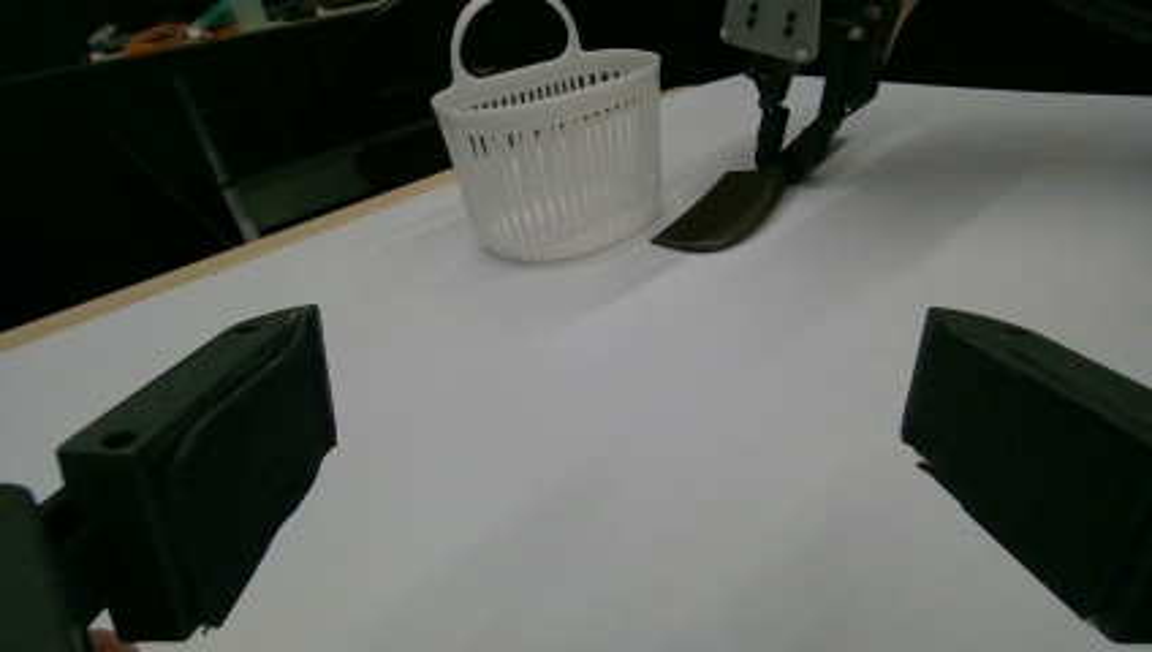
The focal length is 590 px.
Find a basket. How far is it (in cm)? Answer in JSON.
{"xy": [555, 150], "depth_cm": 31.4}
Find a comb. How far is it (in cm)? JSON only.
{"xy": [721, 215], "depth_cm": 36.5}
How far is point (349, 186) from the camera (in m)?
1.678
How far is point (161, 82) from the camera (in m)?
0.924
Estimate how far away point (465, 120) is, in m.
0.314
